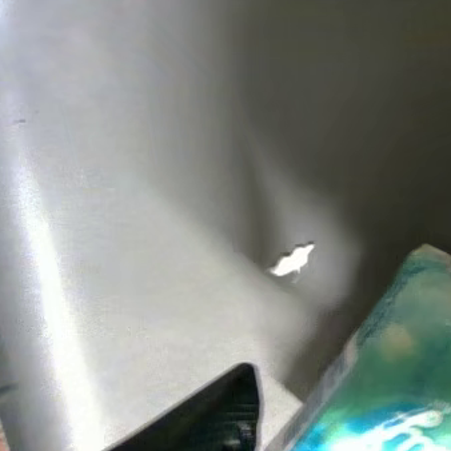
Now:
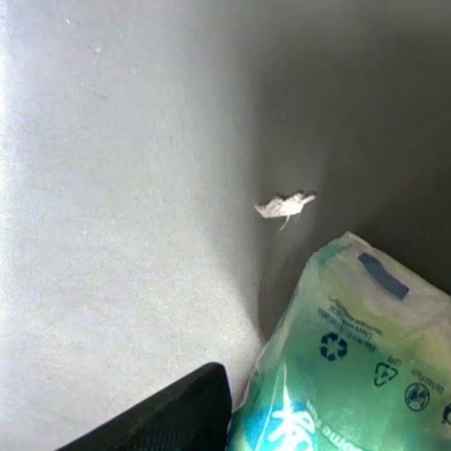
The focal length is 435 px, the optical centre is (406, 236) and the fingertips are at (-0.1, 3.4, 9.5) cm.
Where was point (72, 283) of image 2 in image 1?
[152, 382]
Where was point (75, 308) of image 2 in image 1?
[160, 401]
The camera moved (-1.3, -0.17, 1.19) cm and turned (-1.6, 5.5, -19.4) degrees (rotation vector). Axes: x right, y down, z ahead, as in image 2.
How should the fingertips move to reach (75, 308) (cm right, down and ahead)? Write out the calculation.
In image 1: (160, 401)
Lens distortion: small
Corrected for the turn = (160, 401) rotated by (1.6, -5.5, 19.4) degrees = (62, 295)
Disparity in x = 62 - 75 = -13 px
Pixels from centre = 62 - 406 = -344 px
Depth = (focal length * move right - pixels from centre * move ahead) / disparity = (435 * (-1.3) - (-344) * 1.19) / (-13) = (-565.5 - (-409.36)) / (-13) = -156.14 / (-13) = 12.0 cm
Right of the camera = (x - centre x) * depth / focal length = (75 - 406) * 12.0 / 435 = -9.1 cm
Down from the camera = (y - centre y) * depth / focal length = (308 - 236) * 12.0 / 435 = 2.0 cm
Offset = (right, down, depth) - fingertips = (-9.1, 2.0, 12.0) - (-0.1, 3.4, 9.5) = (-9.0, -1.4, 2.5) cm
Between the fingers? no
